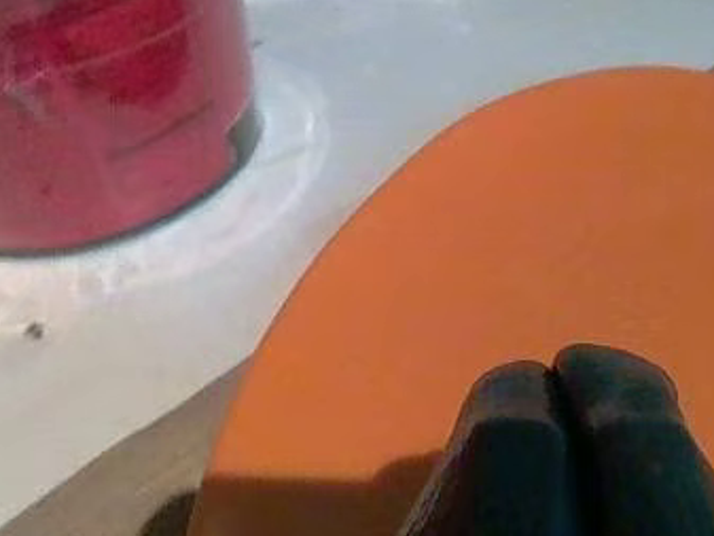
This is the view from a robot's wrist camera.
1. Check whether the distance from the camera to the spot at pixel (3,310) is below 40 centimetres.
yep
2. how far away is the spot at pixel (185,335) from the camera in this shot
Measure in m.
The spot at pixel (185,335) is at a depth of 0.229 metres.
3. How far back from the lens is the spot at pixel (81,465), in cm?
The spot at pixel (81,465) appears at a camera distance of 20.4 centimetres.
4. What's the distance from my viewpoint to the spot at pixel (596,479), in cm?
The spot at pixel (596,479) appears at a camera distance of 6.8 centimetres.
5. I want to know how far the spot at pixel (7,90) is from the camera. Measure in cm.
In this image, the depth of the spot at pixel (7,90) is roughly 20.3 centimetres.
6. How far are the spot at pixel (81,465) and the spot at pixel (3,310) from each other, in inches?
The spot at pixel (81,465) and the spot at pixel (3,310) sit about 2.6 inches from each other.
